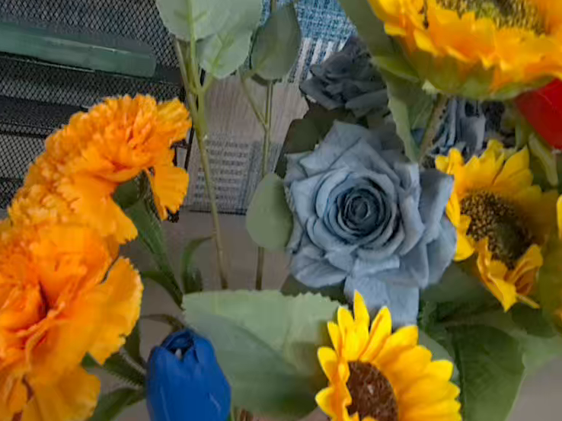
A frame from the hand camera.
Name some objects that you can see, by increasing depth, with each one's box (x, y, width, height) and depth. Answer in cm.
1. yellow sunflower: [25, 96, 165, 122]; 19.3 cm
2. gray-blue rose: [286, 122, 170, 203]; 24.6 cm
3. yellow sunflower: [436, 141, 120, 169]; 26.7 cm
4. gray-blue rose: [300, 37, 88, 83]; 29.2 cm
5. gray-blue rose: [413, 97, 74, 70]; 29.2 cm

